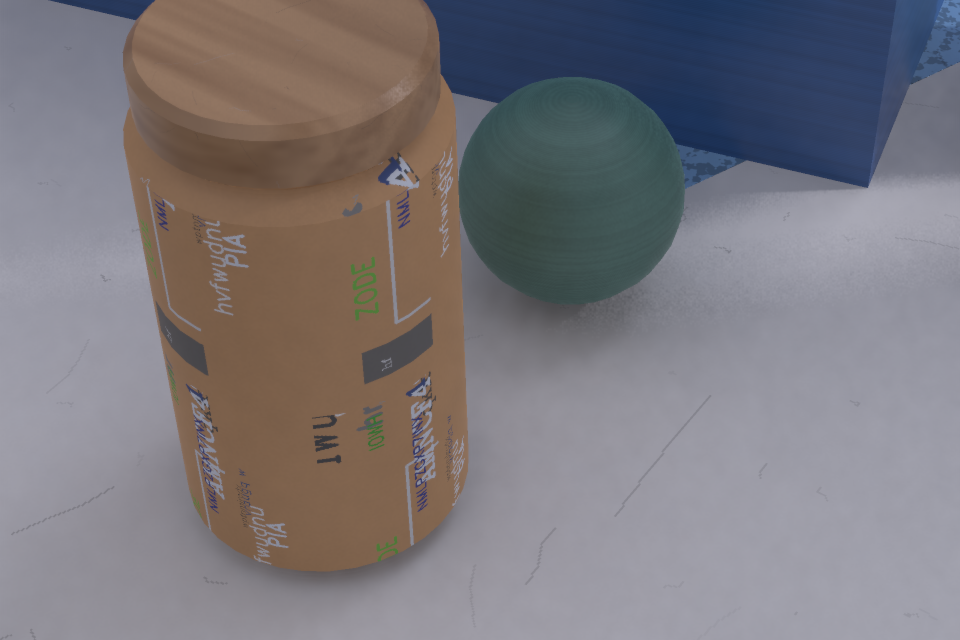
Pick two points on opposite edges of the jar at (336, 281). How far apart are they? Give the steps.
Actual size ≈ 6.3 cm
Endpoints: (151, 289), (461, 277)
Size in pixels = sqrt((461 - 151)^2 + (289 - 277)^2) = 310 px
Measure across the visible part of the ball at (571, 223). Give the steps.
Actual size ≈ 5.5 cm
Endpoints: (571, 77), (571, 304)
Size in pixels = 304 - 77 = 227 px
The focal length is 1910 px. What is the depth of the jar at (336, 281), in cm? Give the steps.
Distance = focal length * actual size / size in pixels = 1910 * 6.3 / 310 = 38.8 cm
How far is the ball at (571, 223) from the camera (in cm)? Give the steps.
Distance = focal length * actual size / size in pixels = 1910 * 5.5 / 227 = 46.3 cm
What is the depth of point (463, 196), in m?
0.470
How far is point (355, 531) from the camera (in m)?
0.413
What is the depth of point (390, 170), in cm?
35.8
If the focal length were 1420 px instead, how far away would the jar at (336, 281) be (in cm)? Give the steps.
Distance = focal length * actual size / size in pixels = 1420 * 6.3 / 310 = 28.9 cm
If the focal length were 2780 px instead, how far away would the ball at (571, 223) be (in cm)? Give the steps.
Distance = focal length * actual size / size in pixels = 2780 * 5.5 / 227 = 67.4 cm
